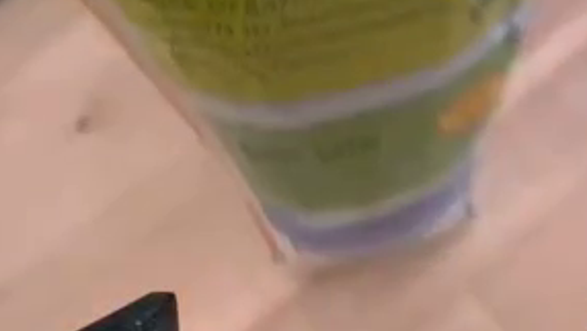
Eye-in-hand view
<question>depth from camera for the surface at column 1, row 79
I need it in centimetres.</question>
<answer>25.4</answer>
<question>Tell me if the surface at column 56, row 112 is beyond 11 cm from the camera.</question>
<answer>Yes.</answer>
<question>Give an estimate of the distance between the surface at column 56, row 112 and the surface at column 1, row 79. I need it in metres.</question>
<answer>0.027</answer>
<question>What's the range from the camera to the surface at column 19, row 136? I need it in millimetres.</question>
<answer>246</answer>
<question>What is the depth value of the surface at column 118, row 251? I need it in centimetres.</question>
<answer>22.7</answer>
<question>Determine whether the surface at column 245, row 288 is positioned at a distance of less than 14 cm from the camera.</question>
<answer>No.</answer>
